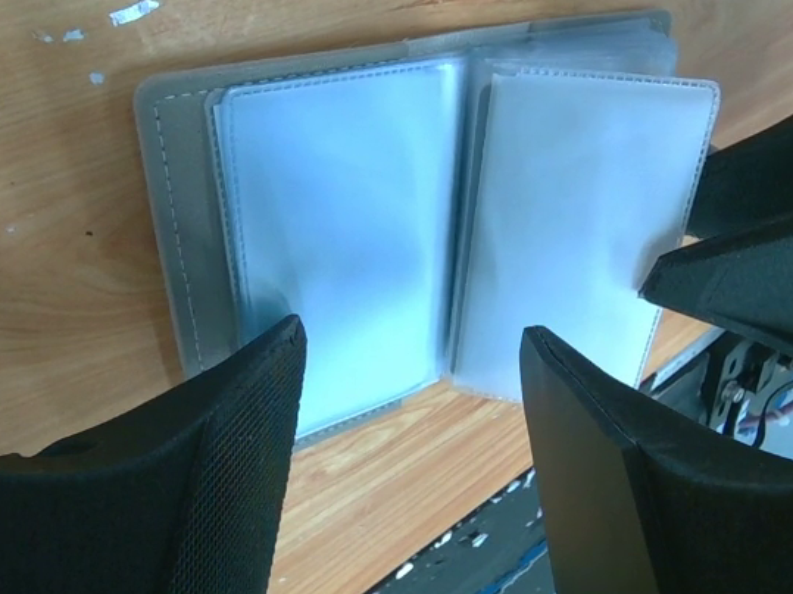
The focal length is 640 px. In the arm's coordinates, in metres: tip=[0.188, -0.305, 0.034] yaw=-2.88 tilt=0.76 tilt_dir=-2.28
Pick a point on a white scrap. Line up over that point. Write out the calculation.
White scrap: pixel (125, 15)
Going straight down, the gripper lands at: (373, 305)
Gap right in the picture ≈ -0.045 m
Gap up in the picture ≈ 0.071 m
Picture right, in the arm's axes = (cos(yaw), sin(yaw)) = (cos(-2.88), sin(-2.88)) = (-0.966, -0.259)
Picture up, in the arm's axes = (-sin(yaw), cos(yaw)) = (0.259, -0.966)
Move = gap right × picture right + gap up × picture up = -0.045 × (-0.966, -0.259) + 0.071 × (0.259, -0.966) = (0.062, -0.057) m
Target = tip + move = (0.188, -0.305) + (0.062, -0.057) = (0.250, -0.362) m
Distance to move = √(0.062² + (-0.057)²) = 0.084 m
Lined up already (within 0.02 m)? 0.084 ≥ 0.02, so no
